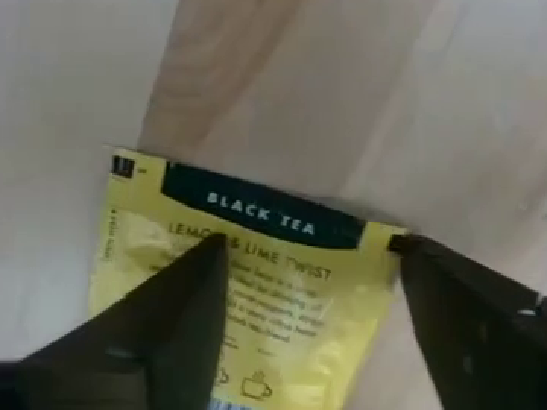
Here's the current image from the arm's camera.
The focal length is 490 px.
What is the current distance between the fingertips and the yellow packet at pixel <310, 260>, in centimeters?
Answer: 1.3 cm from the fingertips.
